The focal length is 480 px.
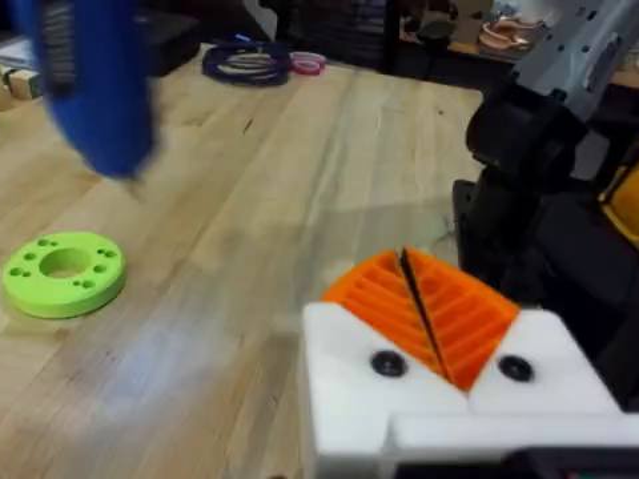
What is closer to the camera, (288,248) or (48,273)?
(48,273)

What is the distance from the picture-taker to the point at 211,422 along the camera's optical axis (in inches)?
11.83

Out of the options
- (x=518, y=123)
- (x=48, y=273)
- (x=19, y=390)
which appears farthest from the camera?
(x=518, y=123)

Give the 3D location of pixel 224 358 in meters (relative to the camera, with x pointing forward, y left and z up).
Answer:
(0.342, 0.068, -0.085)

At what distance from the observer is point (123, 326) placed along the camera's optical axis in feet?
1.15

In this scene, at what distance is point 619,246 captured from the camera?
59.7 cm

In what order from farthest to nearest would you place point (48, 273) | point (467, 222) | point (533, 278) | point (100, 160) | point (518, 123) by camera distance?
point (467, 222), point (533, 278), point (518, 123), point (48, 273), point (100, 160)

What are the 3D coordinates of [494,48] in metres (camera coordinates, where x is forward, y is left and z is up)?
(1.576, -0.548, 0.600)

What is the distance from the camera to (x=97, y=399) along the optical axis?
0.30 m

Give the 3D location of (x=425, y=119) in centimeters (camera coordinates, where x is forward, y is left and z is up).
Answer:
(76.8, -16.3, 18.7)

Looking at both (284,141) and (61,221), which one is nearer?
(61,221)

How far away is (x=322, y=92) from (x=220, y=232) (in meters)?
0.43

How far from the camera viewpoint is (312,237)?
0.48 meters

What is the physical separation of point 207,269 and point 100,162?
0.22 m

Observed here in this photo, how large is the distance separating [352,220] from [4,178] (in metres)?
0.36

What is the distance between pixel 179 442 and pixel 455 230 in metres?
0.35

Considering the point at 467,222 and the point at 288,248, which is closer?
the point at 288,248

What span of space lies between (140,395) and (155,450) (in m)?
0.04

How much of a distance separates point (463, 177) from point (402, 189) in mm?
98

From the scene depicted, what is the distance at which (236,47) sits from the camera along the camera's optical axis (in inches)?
34.30

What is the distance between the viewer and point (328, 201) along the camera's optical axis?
53.3cm

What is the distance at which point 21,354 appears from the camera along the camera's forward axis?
1.042ft

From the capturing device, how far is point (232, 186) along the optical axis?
20.90 inches
